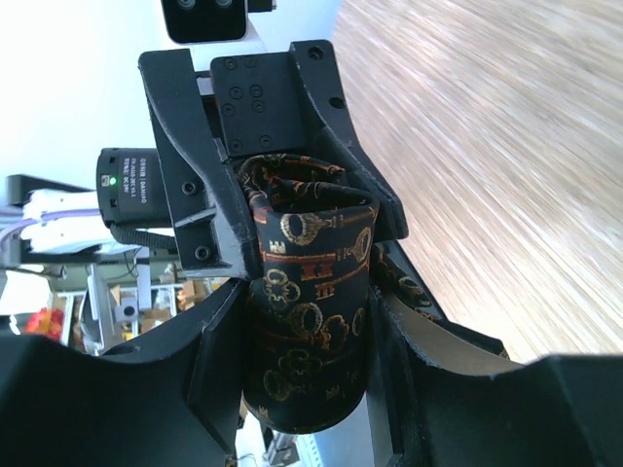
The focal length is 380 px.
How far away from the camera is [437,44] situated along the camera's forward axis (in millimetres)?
388

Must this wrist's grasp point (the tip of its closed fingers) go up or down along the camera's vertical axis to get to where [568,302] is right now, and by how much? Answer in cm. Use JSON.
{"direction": "down", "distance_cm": 3.2}

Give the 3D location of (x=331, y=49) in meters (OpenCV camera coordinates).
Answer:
(0.009, -0.091, 0.187)

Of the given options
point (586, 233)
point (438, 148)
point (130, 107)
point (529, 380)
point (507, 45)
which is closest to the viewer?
point (529, 380)

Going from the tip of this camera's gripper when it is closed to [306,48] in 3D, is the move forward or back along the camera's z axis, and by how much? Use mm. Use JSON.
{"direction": "forward", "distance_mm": 34}

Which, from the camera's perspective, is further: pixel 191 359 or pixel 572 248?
pixel 572 248

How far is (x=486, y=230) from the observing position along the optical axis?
1.120 ft

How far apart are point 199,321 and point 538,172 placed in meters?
0.294

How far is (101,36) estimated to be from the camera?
56.7cm

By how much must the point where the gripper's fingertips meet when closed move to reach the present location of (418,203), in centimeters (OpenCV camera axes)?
(12.1, -5.1, 27.8)

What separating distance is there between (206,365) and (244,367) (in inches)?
1.66

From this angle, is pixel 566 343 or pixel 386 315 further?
pixel 566 343

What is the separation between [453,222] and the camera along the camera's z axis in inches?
14.93

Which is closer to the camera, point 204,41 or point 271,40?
point 204,41

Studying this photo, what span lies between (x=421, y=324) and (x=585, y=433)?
0.194ft

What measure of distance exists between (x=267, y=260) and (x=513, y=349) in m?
0.297

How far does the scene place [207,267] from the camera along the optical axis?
15.4 centimetres

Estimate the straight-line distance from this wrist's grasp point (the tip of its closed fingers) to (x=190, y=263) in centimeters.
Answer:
5.2

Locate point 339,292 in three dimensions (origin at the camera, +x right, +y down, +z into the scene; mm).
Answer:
(7, 16, 104)

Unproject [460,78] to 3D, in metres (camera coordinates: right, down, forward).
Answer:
(0.141, -0.148, 0.361)

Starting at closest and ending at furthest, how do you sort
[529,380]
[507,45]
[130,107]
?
[529,380] < [507,45] < [130,107]

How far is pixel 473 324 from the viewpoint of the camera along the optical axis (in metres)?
0.359

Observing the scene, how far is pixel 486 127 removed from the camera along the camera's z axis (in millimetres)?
337

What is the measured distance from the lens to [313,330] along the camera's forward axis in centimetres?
10.5

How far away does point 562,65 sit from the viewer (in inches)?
10.73

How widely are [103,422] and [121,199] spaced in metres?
0.215

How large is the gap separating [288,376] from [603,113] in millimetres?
272
